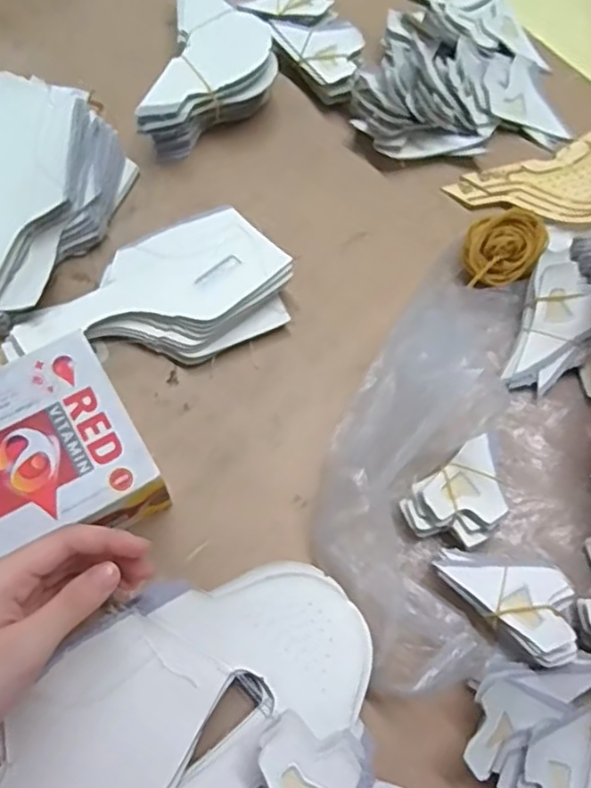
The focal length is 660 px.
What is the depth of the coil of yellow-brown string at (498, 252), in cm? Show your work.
Endpoints: (461, 246), (545, 246)
Real size ≈ 6.0 cm
Apparent size = 545 − 461 = 84 px
Distance = focal length × real size ÷ apparent size = 660 × 6.0 ÷ 84 = 47.1 cm
